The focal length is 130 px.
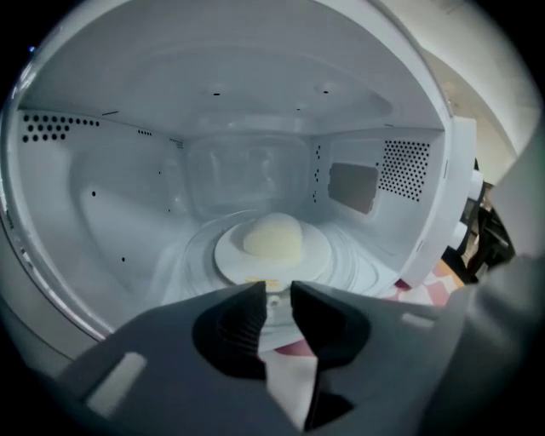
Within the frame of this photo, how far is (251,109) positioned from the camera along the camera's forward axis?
0.161m

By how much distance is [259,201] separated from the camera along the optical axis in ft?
0.978

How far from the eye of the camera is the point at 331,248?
0.592 feet

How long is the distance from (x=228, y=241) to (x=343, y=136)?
270 mm

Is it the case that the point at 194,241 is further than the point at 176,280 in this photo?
Yes

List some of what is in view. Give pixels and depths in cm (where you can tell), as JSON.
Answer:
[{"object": "white plate", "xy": [228, 258], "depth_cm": 16.6}, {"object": "pale yellow mound", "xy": [272, 238]}]

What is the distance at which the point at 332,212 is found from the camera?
0.254m

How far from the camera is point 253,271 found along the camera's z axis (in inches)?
5.82

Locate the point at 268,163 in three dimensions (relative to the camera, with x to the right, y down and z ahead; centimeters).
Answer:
(-1.2, -12.2, 27.3)

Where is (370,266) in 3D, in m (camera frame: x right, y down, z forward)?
(0.130, 0.065, 0.143)

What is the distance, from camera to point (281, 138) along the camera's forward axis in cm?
25.5

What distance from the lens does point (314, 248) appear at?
0.585ft

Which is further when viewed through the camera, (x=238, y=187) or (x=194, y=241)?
(x=238, y=187)

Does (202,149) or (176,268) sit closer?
(176,268)

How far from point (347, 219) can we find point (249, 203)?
8.26 inches

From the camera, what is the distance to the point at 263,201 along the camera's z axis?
30.1 cm

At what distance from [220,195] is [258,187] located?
0.087 m

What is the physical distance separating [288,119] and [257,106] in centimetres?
6.5
